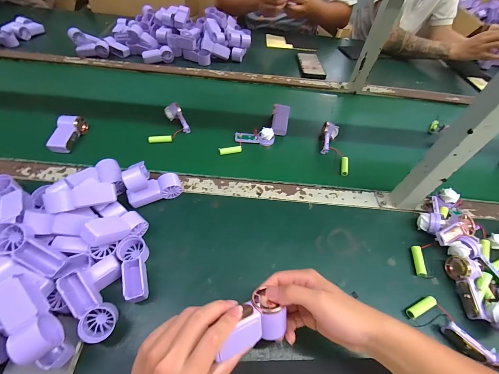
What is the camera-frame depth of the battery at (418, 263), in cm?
41.9
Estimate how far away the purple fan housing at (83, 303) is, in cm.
32.0
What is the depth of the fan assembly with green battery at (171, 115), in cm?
59.1
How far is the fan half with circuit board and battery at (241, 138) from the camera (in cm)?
58.2
